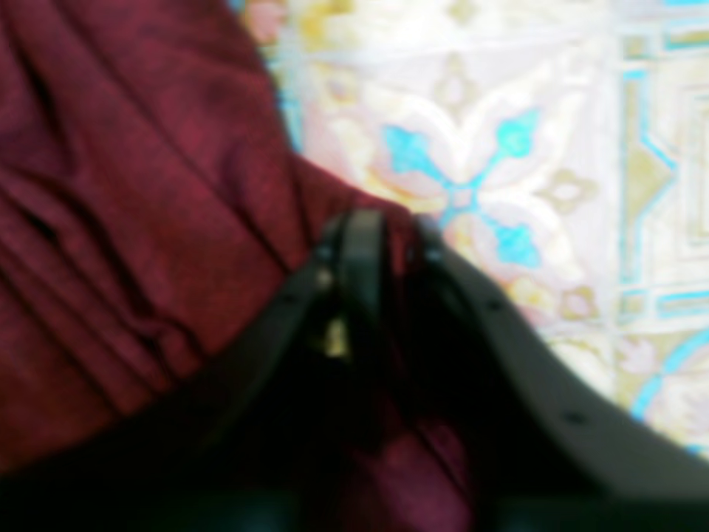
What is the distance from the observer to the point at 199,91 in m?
0.10

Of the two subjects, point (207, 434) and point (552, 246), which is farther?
point (552, 246)

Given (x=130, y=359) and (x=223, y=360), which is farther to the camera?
(x=130, y=359)

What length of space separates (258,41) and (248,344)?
83 mm

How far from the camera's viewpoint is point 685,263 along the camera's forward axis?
0.11 m

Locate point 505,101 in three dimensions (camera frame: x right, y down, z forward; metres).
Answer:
(0.042, -0.045, 0.109)

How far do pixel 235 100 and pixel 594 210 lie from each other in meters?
0.10

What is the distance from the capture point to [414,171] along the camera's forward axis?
112 mm

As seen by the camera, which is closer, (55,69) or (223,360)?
(223,360)

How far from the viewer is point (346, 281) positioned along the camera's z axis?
0.304 feet

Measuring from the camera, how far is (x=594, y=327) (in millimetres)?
113

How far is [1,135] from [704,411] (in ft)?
0.68

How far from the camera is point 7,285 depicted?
11.1cm

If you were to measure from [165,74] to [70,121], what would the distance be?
0.088 feet

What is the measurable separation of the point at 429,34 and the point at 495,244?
6.0 centimetres

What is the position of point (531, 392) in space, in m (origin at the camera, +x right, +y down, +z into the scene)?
(0.027, 0.019, 0.059)

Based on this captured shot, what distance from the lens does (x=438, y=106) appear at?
11.0cm

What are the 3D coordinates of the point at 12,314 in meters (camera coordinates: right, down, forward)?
(-0.088, 0.012, 0.111)

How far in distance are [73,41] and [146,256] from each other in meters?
0.05

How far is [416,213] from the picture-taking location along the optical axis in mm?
113

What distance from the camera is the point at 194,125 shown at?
0.337ft
